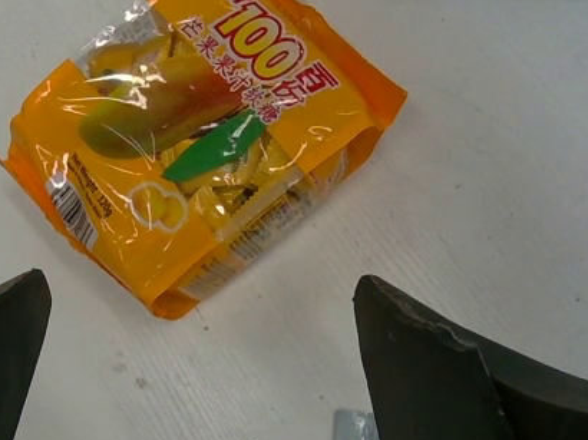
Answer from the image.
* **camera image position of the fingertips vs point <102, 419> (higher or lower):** higher
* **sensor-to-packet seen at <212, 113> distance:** 27.2 centimetres
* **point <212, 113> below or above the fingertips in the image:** above
